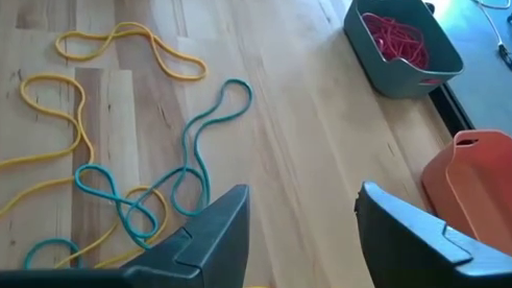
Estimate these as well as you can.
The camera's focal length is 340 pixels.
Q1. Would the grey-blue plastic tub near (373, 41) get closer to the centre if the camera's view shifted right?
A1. Yes

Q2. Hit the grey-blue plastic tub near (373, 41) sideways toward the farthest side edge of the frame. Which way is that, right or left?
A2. Left

